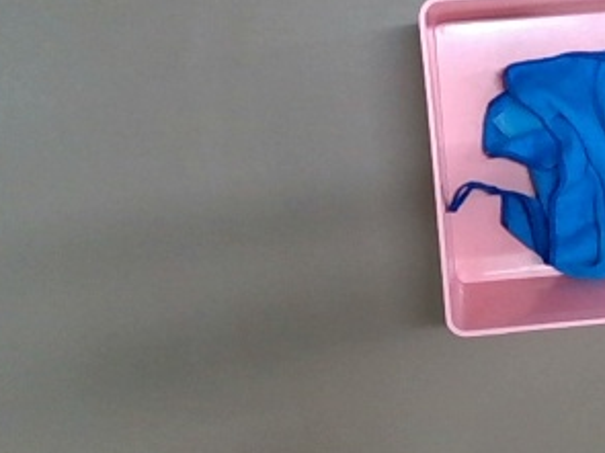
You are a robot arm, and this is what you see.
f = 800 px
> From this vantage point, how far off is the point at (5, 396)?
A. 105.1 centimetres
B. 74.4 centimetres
B
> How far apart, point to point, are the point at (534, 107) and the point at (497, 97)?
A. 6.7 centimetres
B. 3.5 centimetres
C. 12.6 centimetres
B
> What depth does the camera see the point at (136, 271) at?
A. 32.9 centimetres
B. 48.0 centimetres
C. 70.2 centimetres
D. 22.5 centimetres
C
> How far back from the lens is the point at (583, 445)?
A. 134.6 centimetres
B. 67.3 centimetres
B
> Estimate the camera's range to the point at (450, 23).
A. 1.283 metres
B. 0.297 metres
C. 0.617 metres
C
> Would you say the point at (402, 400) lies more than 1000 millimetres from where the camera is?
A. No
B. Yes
A
